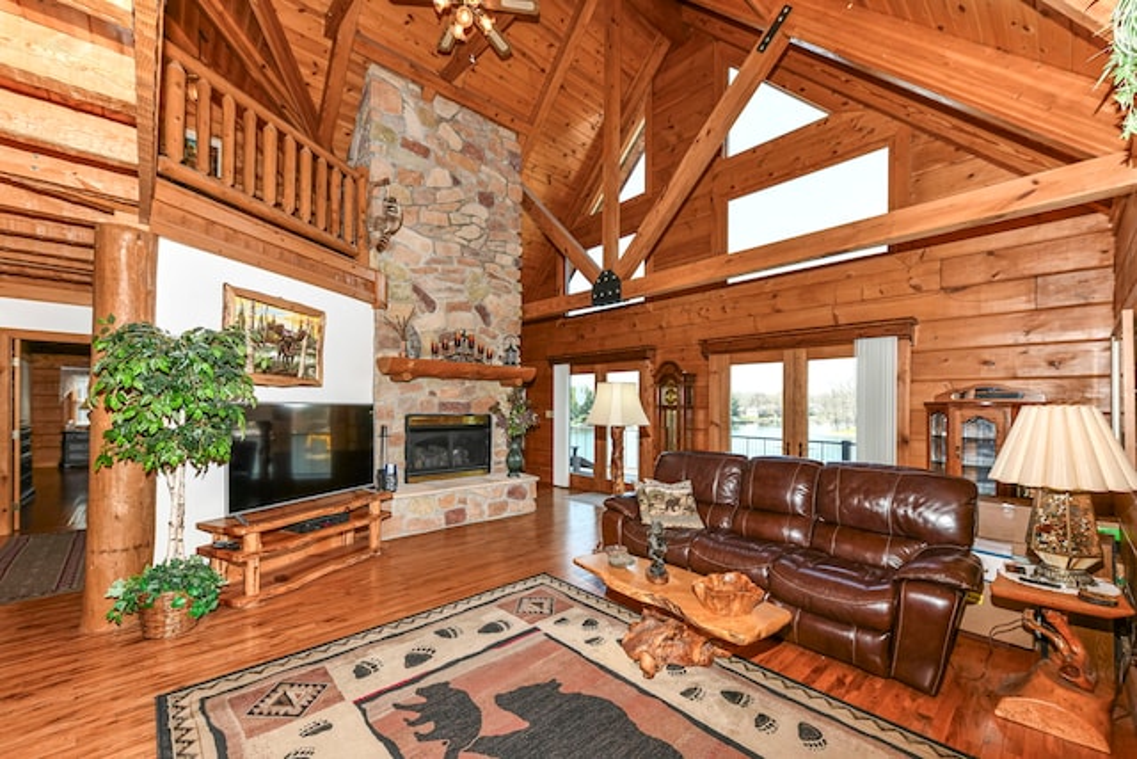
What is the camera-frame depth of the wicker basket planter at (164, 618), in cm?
286.1
